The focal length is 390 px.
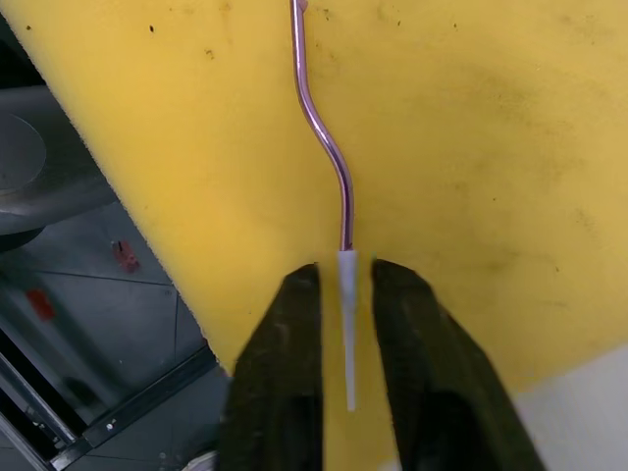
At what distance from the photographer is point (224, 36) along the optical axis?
0.091m

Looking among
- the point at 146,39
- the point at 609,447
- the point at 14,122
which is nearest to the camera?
the point at 146,39

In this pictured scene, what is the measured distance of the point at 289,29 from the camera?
90mm

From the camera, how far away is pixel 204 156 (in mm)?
95

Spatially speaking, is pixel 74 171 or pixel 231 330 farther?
pixel 74 171

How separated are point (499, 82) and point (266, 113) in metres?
0.058

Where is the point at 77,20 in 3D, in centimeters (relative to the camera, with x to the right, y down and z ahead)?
(-5.7, -5.2, 9.1)

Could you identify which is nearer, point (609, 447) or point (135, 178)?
point (135, 178)

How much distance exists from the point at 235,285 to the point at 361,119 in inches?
2.06

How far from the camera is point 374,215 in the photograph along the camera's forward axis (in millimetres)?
96

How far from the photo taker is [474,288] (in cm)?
9.9

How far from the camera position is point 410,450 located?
71 mm

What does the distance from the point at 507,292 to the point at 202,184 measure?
0.084 metres

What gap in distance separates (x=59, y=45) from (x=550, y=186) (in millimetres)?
128

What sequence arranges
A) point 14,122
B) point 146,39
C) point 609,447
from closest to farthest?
1. point 146,39
2. point 609,447
3. point 14,122

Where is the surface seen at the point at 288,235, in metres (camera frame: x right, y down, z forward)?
(-0.006, 0.000, 0.097)

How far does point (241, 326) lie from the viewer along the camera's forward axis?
9.9 centimetres

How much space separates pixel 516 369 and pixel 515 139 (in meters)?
0.061

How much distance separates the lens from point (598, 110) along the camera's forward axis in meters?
0.094

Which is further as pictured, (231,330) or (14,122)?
(14,122)

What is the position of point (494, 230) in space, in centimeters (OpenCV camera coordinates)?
(4.6, -0.1, 9.7)

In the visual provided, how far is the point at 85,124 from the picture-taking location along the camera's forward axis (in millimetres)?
94

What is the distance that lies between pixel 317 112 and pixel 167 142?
0.125 feet
